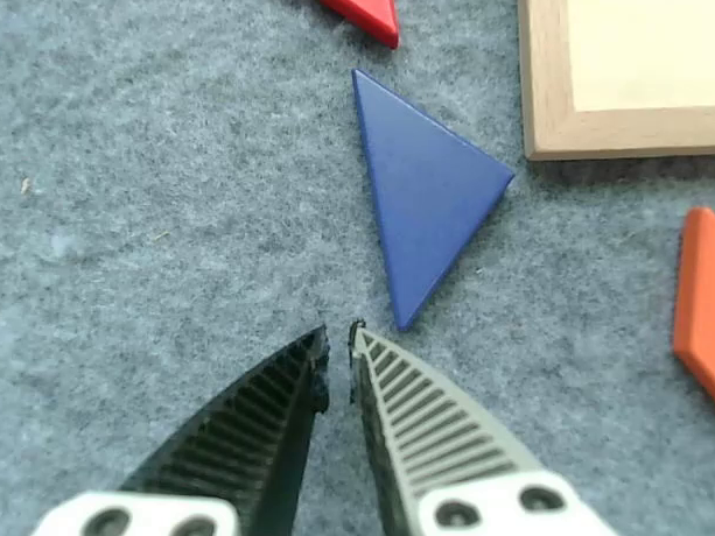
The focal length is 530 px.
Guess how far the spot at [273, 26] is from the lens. 13.9 centimetres
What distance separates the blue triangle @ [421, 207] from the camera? 12.6 centimetres
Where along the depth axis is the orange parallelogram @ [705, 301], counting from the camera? 12.2 centimetres
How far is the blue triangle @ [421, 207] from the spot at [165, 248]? 6.7 centimetres
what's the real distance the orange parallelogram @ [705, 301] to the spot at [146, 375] 13.6 centimetres
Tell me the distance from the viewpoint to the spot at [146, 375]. 13.5 centimetres
